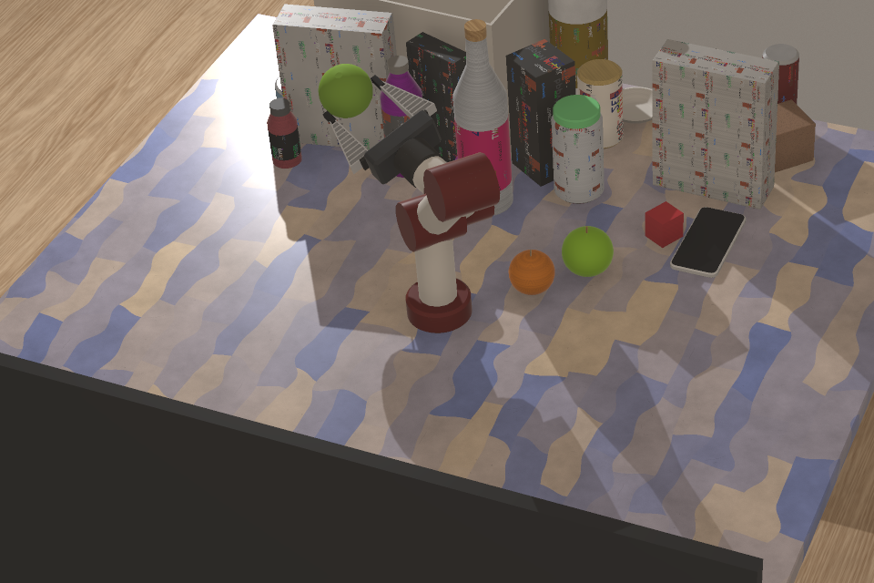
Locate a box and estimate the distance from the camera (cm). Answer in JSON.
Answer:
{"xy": [714, 123], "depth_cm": 290.9}

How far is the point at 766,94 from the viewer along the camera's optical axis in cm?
284.4

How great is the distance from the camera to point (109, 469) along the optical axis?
2.561 meters

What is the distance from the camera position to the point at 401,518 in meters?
2.379

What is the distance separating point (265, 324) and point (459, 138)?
383mm

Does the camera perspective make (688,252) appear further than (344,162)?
No

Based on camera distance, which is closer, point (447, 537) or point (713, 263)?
point (447, 537)

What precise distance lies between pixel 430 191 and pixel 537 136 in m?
0.455

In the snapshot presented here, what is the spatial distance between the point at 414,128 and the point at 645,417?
0.513 metres

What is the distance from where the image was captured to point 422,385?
8.963ft

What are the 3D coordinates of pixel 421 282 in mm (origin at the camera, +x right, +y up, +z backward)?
(-21, 12, -2785)

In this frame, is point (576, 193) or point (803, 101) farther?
point (803, 101)

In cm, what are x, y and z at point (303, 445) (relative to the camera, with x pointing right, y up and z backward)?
(-15.3, -17.6, -237.7)

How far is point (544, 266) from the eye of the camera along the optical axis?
282.4 cm

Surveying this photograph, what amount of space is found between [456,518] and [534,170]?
32.78 inches

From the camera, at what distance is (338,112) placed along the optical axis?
290.3cm

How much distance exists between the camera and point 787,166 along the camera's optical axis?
303.3 cm

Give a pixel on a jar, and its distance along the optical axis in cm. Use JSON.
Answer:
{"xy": [577, 148], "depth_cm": 293.7}

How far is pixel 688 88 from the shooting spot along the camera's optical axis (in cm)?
289.1
